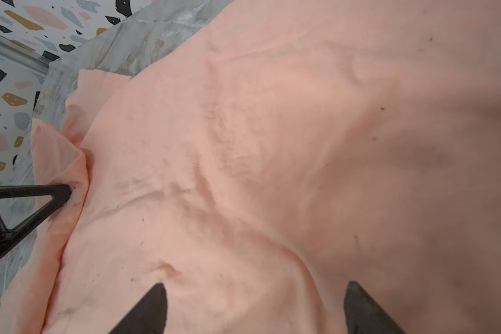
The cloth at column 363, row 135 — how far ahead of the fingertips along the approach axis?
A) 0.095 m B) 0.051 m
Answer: B)
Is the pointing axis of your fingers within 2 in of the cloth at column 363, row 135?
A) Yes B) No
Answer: B)
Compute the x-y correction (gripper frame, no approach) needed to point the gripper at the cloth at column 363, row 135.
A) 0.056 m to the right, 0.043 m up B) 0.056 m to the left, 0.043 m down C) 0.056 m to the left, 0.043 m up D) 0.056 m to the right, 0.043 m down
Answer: A)
